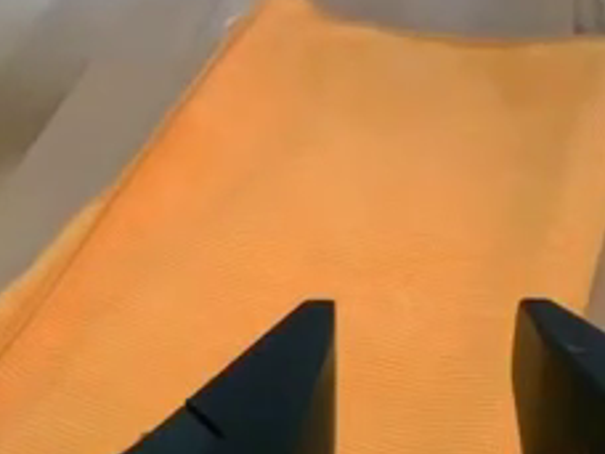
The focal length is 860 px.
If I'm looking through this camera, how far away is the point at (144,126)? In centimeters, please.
Roughly 39.1 centimeters.
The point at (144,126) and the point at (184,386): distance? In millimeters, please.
Roughly 149 millimeters.
